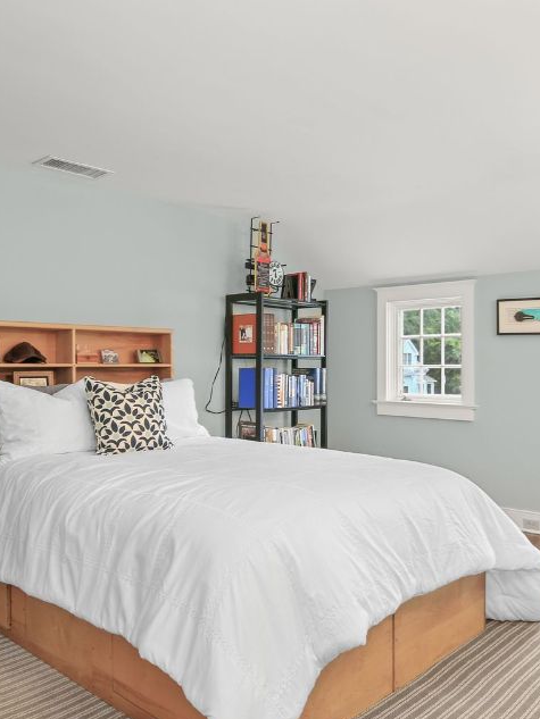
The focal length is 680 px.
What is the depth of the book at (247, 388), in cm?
513.3
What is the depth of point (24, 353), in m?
3.889
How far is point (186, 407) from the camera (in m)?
3.996
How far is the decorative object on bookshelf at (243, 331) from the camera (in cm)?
516.4
